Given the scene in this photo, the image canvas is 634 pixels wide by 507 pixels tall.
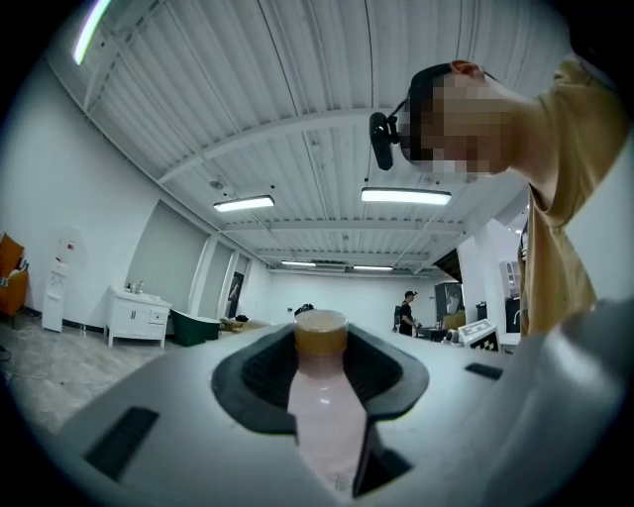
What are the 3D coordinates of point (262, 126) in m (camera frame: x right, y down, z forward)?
(-0.549, -1.283, 1.169)

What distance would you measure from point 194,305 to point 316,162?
3.60 m

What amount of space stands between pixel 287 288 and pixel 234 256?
192.0 centimetres

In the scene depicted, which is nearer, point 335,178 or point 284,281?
point 335,178

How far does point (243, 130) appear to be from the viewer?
1227 mm

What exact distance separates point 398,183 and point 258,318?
16.044ft

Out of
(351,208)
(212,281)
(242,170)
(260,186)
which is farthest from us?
(212,281)

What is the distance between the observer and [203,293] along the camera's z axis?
2.99m

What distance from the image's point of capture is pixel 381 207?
2240mm

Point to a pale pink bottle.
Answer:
(324,416)

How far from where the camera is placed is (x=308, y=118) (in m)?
1.04

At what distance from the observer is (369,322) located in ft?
13.71

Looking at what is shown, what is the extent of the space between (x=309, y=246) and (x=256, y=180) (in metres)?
2.30

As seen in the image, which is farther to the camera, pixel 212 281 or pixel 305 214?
pixel 212 281

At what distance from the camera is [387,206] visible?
7.182ft

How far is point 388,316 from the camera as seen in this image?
163.30 inches

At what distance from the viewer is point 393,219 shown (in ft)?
8.10

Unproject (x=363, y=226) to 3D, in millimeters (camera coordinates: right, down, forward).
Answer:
(819, -504, 2570)
